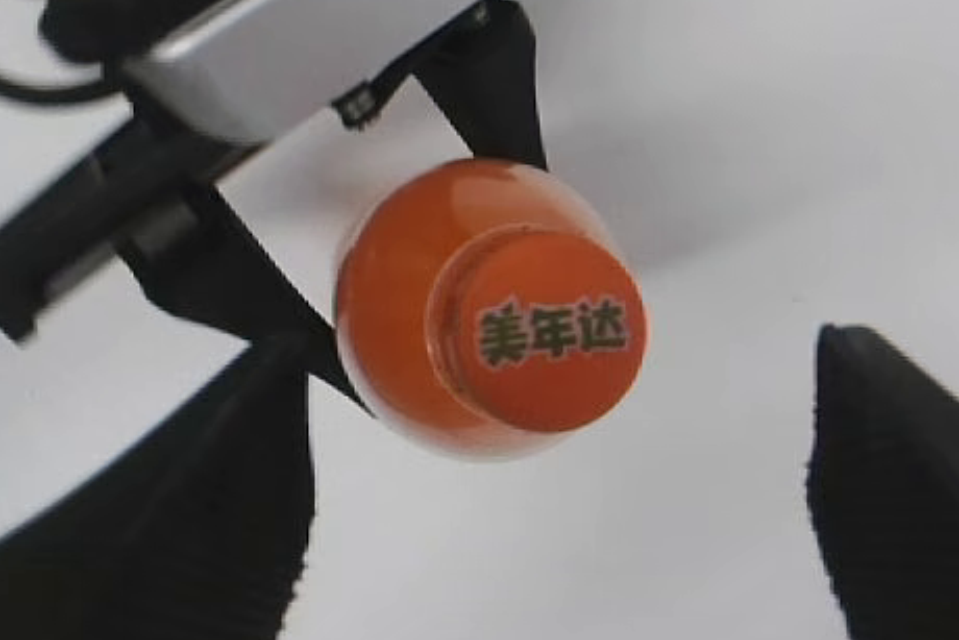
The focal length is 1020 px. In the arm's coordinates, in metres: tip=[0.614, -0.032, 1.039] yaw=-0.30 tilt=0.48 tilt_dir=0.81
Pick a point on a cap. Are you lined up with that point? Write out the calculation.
Cap: pixel (536, 330)
Where the gripper would land: (525, 374)
Error right in the image ≈ 0.001 m
Error up in the image ≈ 0.006 m
Image right, in the arm's axes = (cos(yaw), sin(yaw)) = (cos(-0.30), sin(-0.30)) = (0.955, -0.296)
Image up, in the arm's axes = (-sin(yaw), cos(yaw)) = (0.296, 0.955)
Move = error right × image right + error up × image up = 0.001 × (0.955, -0.296) + 0.006 × (0.296, 0.955) = (0.003, 0.005) m
Goal = tip + move = (0.614, -0.032) + (0.003, 0.005) = (0.617, -0.027) m
Length of the move = √(0.003² + 0.005²) = 0.006 m
Lined up (within 0.02 m)? 0.006 < 0.02, so yes
